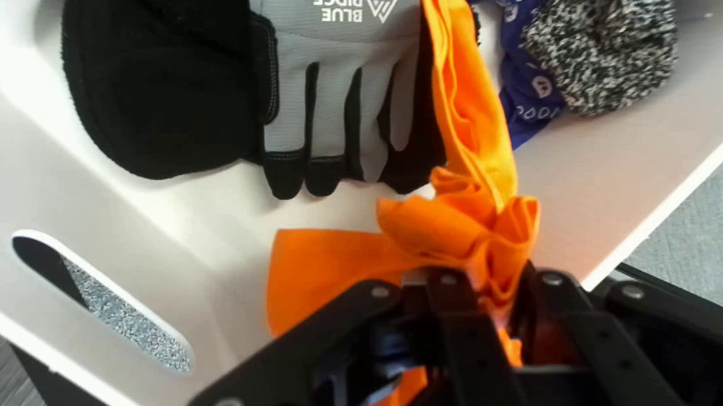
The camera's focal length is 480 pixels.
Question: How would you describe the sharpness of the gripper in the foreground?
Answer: The gripper in the foreground appears somewhat blurred.

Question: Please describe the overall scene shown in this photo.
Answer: A black gripper is positioned over a white container and appears to be holding a bunched orange cloth. The container also holds a grey and black work glove, a dark blue item with pale printing, and a speckled black and white textile. A grey textured surface is visible beyond the container.

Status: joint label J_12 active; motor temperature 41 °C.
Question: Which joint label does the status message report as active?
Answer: J_12

Question: Distance of the point at (134, 156) from the lens in mm?
Answer: 287

Question: Quick one: depth of the point at (9, 279) in mm?
Answer: 218

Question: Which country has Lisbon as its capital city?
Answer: Portugal has Lisbon as its capital city.

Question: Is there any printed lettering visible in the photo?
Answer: Yes, white lettering is visible in the photo.

